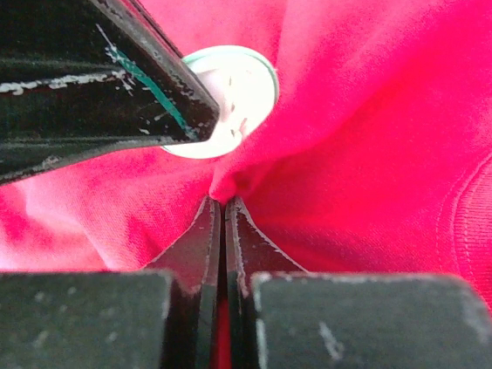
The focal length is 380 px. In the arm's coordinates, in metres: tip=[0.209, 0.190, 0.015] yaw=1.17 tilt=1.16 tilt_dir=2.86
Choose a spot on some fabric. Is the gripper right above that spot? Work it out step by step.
Fabric: at (416, 167)
Going straight down, the gripper lands at: (224, 203)
Error right in the picture: about 0.071 m
Error up in the picture: about 0.011 m
Picture right, in the arm's axes = (cos(yaw), sin(yaw)) = (cos(1.17), sin(1.17)) = (0.390, 0.921)
Picture up, in the arm's axes = (-sin(yaw), cos(yaw)) = (-0.921, 0.390)
Move = error right * picture right + error up * picture up = 0.071 * (0.390, 0.921) + 0.011 * (-0.921, 0.390) = (0.018, 0.070) m
Target = tip + move = (0.209, 0.190) + (0.018, 0.070) = (0.227, 0.260) m
Length of the move = sqrt(0.018^2 + 0.070^2) = 0.072 m
Lined up (within 0.02 m)? 0.072 >= 0.02, so no
